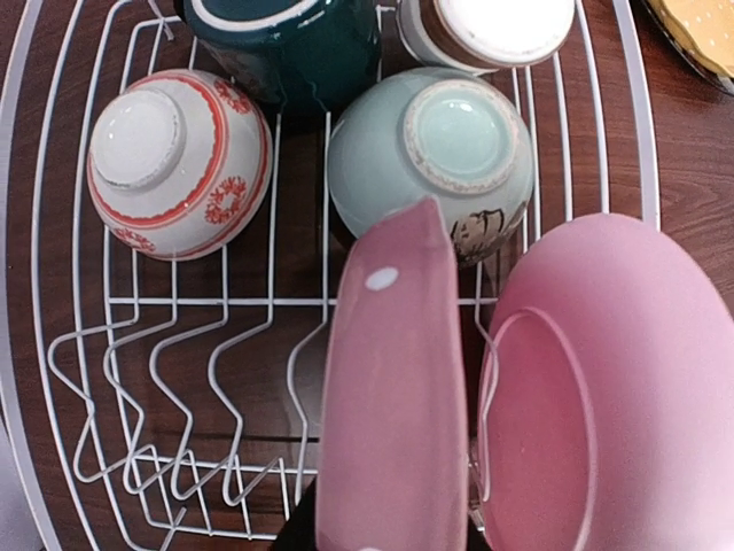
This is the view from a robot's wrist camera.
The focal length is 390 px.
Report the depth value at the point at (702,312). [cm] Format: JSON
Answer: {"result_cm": 7.6}
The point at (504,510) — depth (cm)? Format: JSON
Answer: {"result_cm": 14.9}
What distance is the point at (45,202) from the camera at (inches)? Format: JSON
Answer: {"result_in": 8.5}
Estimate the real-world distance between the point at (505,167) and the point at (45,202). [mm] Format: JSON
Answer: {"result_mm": 315}
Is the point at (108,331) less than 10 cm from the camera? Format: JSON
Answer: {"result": false}
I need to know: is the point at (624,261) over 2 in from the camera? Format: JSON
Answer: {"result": true}
